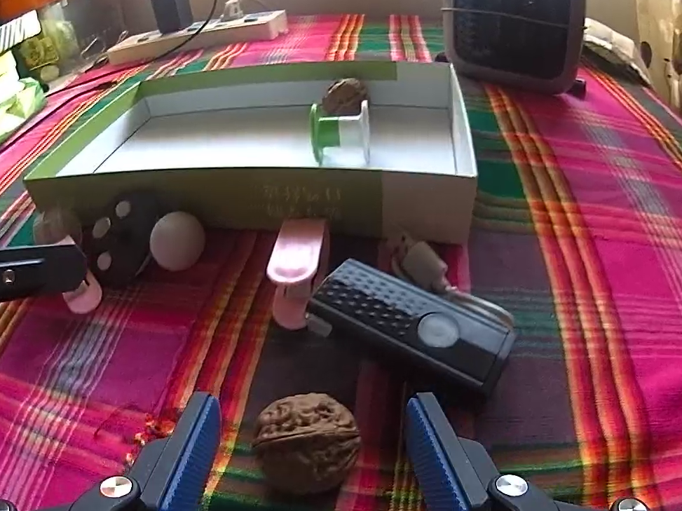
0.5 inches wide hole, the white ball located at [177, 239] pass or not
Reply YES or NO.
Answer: NO.
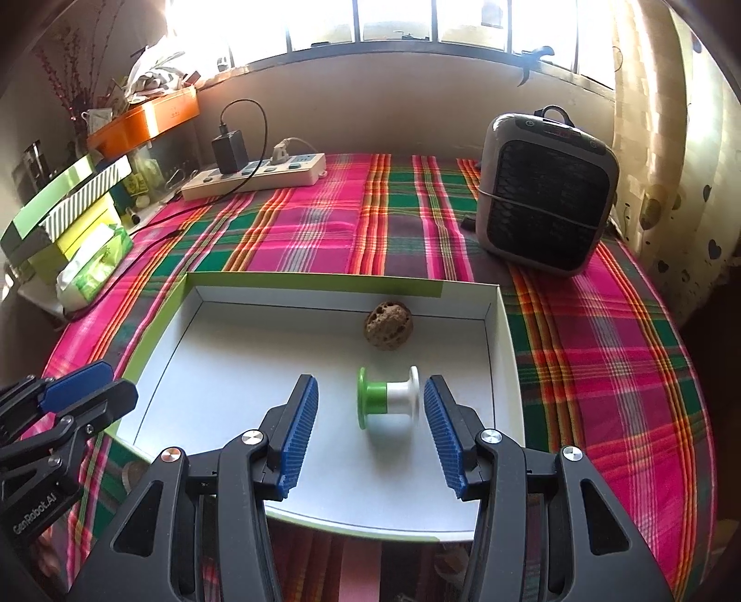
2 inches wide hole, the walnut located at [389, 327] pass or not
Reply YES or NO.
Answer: YES.
